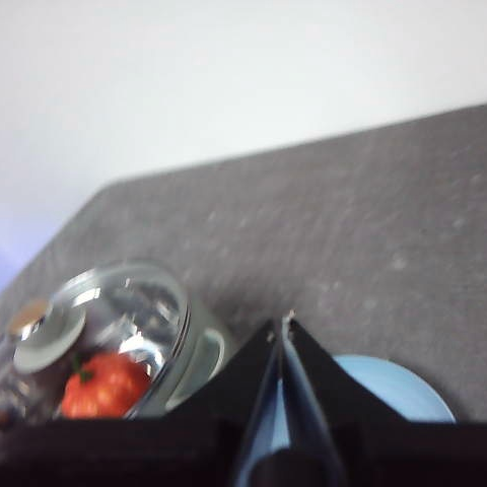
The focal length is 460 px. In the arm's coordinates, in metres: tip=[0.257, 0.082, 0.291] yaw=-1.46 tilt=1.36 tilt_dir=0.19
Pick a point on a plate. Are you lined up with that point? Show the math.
Plate: pixel (395, 390)
Where the gripper would land, going straight down: below the image
Gap right in the image ≈ 0.014 m
Gap up in the image ≈ 0.162 m
Image right, in the arm's axes = (cos(yaw), sin(yaw)) = (cos(-1.46), sin(-1.46)) = (0.111, -0.994)
Image up, in the arm's axes = (-sin(yaw), cos(yaw)) = (0.994, 0.111)
Move = gap right × image right + gap up × image up = 0.014 × (0.111, -0.994) + 0.162 × (0.994, 0.111) = (0.163, 0.004) m
New position = tip + move = (0.257, 0.082) + (0.163, 0.004) = (0.420, 0.086) m
Length of the move = √(0.163² + 0.004²) = 0.163 m
Lined up (within 0.02 m)? 0.163 ≥ 0.02, so no
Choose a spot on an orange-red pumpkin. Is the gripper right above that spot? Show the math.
Orange-red pumpkin: pixel (103, 386)
Where the gripper would land, going straight down: below the image
Gap right in the image ≈ -0.232 m
Gap up in the image ≈ 0.174 m
Image right, in the arm's axes = (cos(yaw), sin(yaw)) = (cos(-1.46), sin(-1.46)) = (0.111, -0.994)
Image up, in the arm's axes = (-sin(yaw), cos(yaw)) = (0.994, 0.111)
Move = gap right × image right + gap up × image up = -0.232 × (0.111, -0.994) + 0.174 × (0.994, 0.111) = (0.147, 0.250) m
New position = tip + move = (0.257, 0.082) + (0.147, 0.250) = (0.404, 0.332) m
Length of the move = √(0.147² + 0.250²) = 0.290 m
Lined up (within 0.02 m)? 0.290 ≥ 0.02, so no
